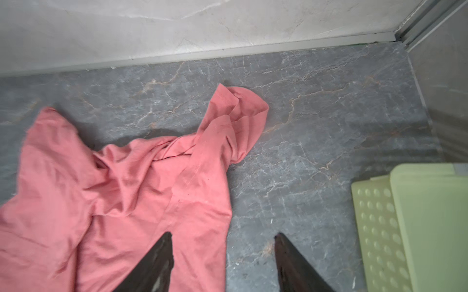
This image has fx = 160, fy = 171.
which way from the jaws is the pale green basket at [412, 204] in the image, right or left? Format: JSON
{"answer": "right"}
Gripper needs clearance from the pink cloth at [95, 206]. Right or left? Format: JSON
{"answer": "right"}
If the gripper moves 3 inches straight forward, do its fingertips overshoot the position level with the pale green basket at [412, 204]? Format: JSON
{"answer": false}
